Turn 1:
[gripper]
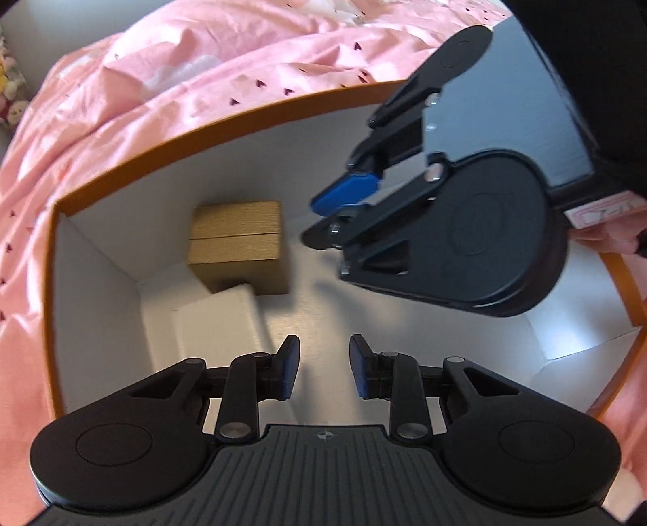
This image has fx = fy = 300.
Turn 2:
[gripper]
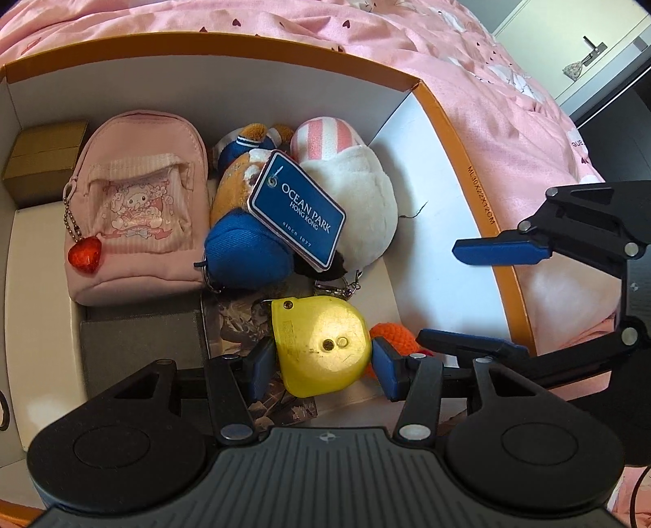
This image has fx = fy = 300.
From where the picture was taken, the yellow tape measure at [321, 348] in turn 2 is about 14.4 cm away.
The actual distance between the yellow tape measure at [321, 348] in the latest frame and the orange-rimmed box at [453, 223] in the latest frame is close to 11.8 cm.
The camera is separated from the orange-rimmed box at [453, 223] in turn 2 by 18.5 cm.
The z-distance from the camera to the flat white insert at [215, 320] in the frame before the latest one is 18.4 cm.
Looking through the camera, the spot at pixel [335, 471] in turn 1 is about 4.9 cm away.
